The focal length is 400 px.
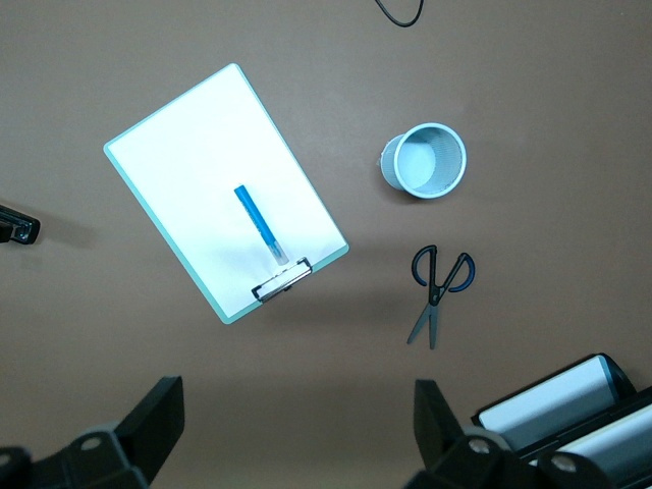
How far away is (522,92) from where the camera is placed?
56.8 centimetres

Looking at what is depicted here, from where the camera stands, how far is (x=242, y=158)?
559 millimetres

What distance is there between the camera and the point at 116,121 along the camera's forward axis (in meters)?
0.544

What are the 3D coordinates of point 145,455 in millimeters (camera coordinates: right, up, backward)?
(-55, -63, -118)

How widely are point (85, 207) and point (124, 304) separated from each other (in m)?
0.151

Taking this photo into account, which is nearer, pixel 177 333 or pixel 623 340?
pixel 177 333

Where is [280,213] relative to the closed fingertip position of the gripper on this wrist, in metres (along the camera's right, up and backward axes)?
(-0.059, 0.107, -0.410)

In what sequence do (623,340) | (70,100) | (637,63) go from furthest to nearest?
1. (623,340)
2. (637,63)
3. (70,100)

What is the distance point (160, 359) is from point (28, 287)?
0.710ft

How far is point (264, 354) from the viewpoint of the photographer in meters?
0.607

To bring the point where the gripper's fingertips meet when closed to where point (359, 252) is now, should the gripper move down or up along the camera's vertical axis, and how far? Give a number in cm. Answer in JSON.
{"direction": "up", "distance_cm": 5.1}

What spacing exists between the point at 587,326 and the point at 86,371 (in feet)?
2.590

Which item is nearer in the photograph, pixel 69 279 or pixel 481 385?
pixel 69 279

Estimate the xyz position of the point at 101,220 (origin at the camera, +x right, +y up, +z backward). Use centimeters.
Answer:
(-32.7, 3.7, -56.3)

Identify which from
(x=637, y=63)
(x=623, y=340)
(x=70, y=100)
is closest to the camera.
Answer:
(x=70, y=100)

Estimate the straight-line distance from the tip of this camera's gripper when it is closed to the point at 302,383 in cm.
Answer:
48.1

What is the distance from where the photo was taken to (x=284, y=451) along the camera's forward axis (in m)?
0.634

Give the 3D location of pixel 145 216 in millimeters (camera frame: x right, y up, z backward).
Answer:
(-264, 43, -565)

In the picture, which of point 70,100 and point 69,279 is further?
point 69,279

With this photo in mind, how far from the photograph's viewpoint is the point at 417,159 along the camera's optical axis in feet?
1.860

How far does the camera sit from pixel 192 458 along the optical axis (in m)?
0.628

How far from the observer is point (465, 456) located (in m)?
0.101

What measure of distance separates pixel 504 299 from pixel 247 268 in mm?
400

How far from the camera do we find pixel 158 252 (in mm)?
574

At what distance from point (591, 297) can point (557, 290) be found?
0.192 ft

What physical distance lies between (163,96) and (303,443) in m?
0.566

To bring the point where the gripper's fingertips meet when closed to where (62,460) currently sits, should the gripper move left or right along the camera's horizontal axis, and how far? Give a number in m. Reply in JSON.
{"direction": "left", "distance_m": 0.058}
